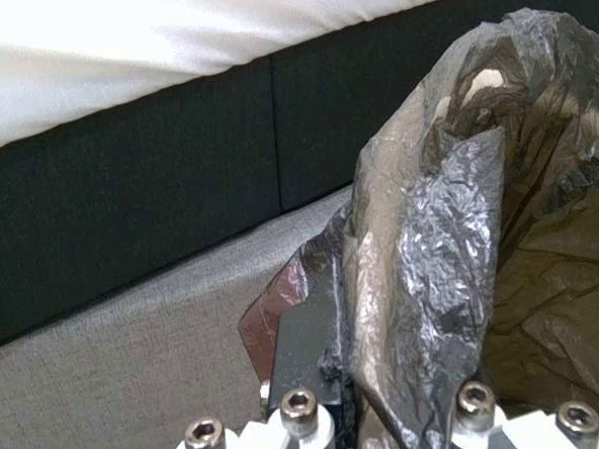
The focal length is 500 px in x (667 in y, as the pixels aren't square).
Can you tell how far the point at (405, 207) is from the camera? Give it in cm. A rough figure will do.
13 cm
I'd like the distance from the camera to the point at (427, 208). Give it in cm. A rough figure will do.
13 cm
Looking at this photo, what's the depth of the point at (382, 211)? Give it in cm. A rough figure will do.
13 cm
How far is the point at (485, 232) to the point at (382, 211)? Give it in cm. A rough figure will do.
3 cm
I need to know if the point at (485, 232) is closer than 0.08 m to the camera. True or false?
false
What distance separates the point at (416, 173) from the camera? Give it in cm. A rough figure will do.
14 cm
